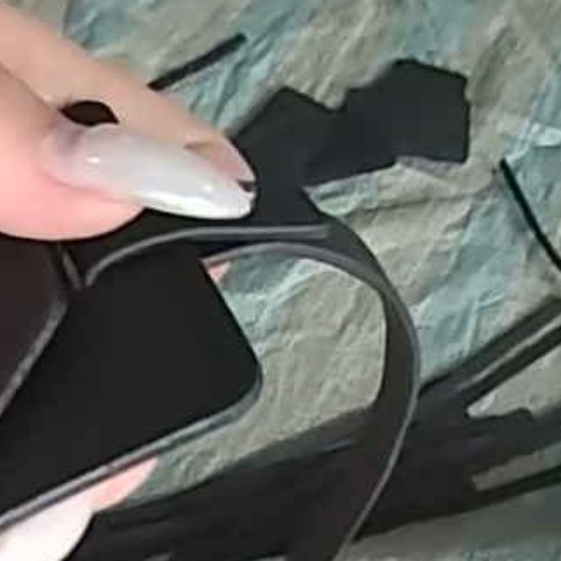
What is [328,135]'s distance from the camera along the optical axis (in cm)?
87.4

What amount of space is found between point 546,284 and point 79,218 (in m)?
0.738

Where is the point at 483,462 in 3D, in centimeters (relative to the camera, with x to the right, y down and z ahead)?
(13.4, 12.0, 72.4)

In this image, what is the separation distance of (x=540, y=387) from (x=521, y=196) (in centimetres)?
17.5

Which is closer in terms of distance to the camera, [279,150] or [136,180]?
[136,180]

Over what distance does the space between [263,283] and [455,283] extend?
14.1 centimetres

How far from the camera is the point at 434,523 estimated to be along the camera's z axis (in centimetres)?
67.9

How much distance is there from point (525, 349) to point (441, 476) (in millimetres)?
126

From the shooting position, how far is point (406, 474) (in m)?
0.711

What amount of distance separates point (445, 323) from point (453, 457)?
0.102 metres

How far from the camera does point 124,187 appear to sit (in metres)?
0.108

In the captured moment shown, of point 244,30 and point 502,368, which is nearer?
point 502,368

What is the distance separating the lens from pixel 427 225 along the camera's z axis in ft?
2.751

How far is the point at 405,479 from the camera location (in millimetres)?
710

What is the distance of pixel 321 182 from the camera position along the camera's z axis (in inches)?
33.17

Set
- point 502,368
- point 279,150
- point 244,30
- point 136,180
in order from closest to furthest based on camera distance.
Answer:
point 136,180 < point 502,368 < point 279,150 < point 244,30

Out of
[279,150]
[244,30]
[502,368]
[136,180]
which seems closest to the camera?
[136,180]

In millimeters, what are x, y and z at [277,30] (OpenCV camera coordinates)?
(-2, -217, 937)

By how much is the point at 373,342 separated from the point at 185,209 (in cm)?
66.6

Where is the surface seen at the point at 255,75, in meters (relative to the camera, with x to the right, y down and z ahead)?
(-0.021, -0.172, 0.908)

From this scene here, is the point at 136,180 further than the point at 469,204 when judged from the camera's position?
No

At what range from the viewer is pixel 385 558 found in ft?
2.002

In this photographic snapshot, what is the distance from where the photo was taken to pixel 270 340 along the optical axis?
771mm
